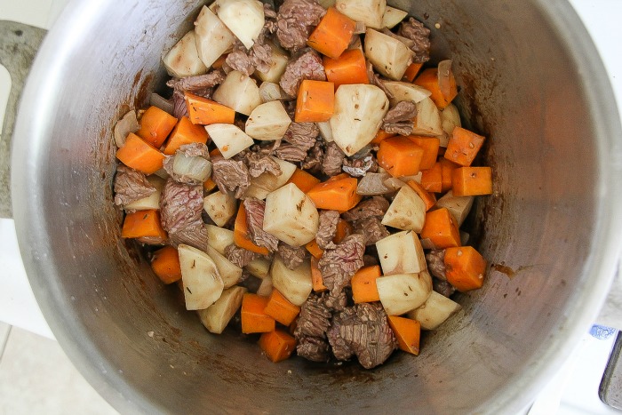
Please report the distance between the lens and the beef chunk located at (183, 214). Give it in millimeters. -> 377 mm
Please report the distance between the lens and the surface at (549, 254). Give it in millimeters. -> 331 mm
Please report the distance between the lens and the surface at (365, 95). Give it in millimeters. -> 369 mm
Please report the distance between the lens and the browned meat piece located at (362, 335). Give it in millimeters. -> 377 mm
